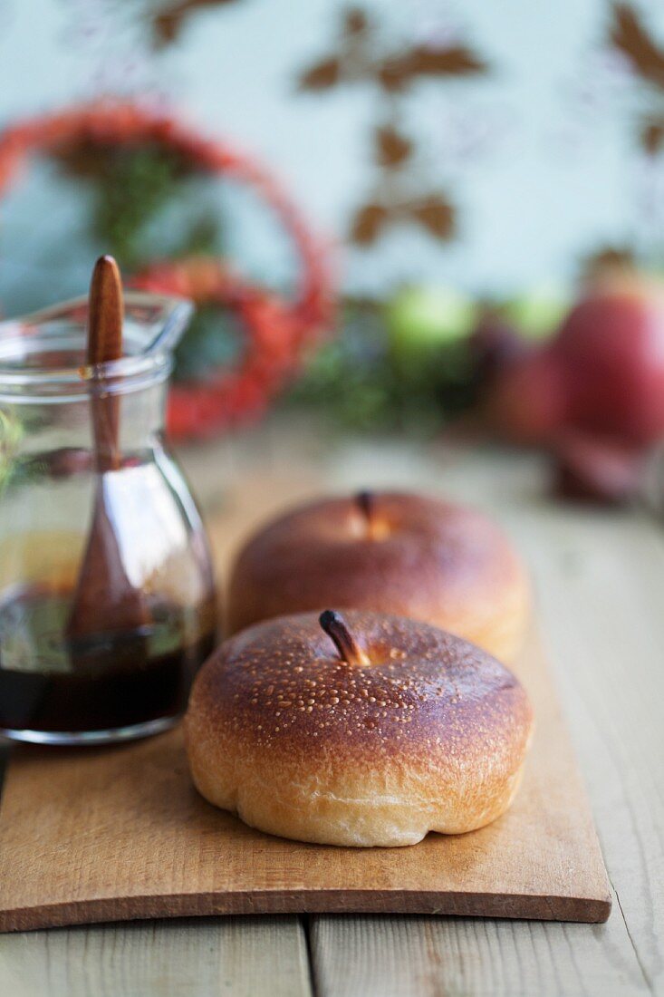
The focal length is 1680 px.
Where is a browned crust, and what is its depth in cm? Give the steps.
Position in the image: (356, 733)
Endpoints: (186, 724), (526, 739)
Span in pixels = √((526 − 186)² + (739 − 724)²) = 340 px
True span ≈ 10.6 cm
Depth = focal length × true span / span in pixels = 1680 × 10.6 / 340 = 52.4 cm
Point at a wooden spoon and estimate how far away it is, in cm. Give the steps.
Position in the image: (101, 546)
Endpoints: (101, 634), (105, 256)
Span in pixels = √((105 − 101)² + (634 − 256)²) = 378 px
True span ≈ 12.6 cm
Depth = focal length × true span / span in pixels = 1680 × 12.6 / 378 = 56.0 cm
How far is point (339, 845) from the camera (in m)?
0.519
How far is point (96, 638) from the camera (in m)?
0.563
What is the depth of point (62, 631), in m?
0.566
